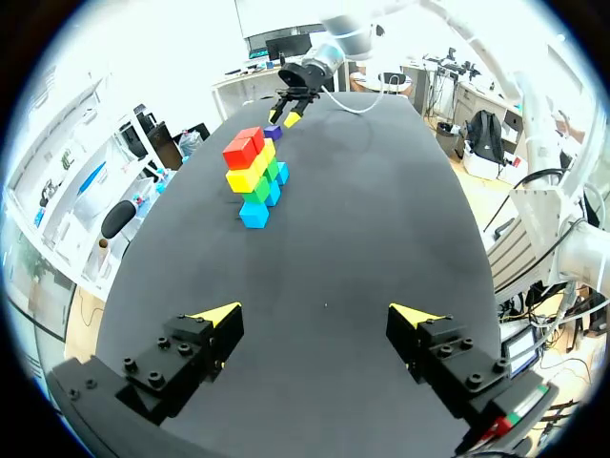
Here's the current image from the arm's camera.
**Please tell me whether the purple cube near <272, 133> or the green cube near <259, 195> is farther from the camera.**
the purple cube

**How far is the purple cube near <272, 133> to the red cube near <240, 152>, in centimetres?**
roughly 25.7 centimetres

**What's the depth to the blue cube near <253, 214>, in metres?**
roughly 0.271 metres

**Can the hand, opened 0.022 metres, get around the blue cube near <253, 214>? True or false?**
false

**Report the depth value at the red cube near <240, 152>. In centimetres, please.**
roughly 21.6 centimetres

